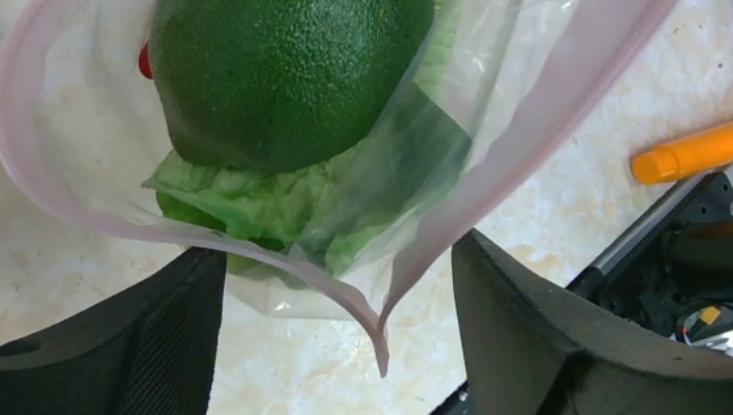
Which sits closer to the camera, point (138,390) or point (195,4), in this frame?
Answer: point (138,390)
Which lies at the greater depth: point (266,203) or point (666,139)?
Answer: point (666,139)
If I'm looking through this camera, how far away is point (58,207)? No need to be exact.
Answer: 27cm
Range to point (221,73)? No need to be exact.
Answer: 11cm
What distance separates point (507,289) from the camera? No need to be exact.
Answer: 10cm
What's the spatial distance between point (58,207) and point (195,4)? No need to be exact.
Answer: 20cm
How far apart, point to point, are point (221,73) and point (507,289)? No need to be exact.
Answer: 7cm
